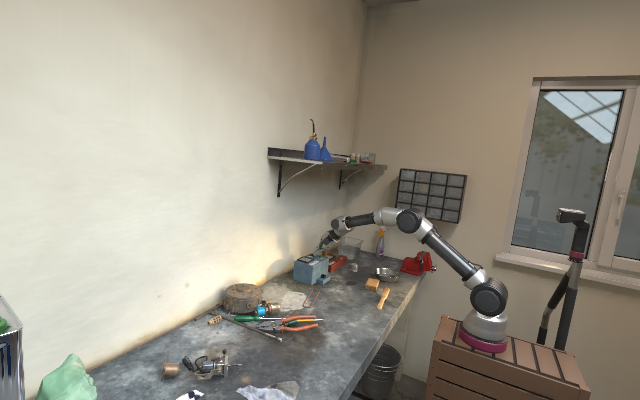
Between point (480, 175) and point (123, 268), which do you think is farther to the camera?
point (480, 175)

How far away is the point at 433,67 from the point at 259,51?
4.149 ft

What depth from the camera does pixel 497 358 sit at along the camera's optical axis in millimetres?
1205

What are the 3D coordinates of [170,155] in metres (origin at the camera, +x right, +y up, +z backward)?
(-0.499, 0.149, -1.075)

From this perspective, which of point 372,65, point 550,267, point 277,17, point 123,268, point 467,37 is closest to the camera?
point 123,268

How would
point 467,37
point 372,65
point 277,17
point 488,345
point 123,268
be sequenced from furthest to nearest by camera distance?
point 372,65 > point 467,37 > point 277,17 > point 488,345 > point 123,268

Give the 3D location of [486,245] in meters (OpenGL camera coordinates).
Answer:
(1.060, -0.290, -2.049)

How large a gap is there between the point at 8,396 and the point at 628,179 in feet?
8.434

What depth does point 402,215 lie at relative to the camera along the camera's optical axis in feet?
4.630

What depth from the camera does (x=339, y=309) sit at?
1472 millimetres

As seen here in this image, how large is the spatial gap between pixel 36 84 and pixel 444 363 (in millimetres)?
1557

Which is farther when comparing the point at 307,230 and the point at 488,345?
the point at 307,230

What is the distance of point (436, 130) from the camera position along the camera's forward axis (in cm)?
213.3

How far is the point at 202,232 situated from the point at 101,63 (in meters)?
0.641

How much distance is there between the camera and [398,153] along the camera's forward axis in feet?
7.424

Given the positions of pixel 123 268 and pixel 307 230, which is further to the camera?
pixel 307 230

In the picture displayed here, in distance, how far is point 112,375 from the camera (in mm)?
936

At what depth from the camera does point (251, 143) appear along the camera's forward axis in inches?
55.96

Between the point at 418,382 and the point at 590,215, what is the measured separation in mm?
2443

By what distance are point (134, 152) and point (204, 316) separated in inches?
27.76

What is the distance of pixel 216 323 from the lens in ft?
4.131

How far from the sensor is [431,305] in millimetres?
2241

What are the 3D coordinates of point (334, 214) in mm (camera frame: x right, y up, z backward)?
(105, -105, -2328)
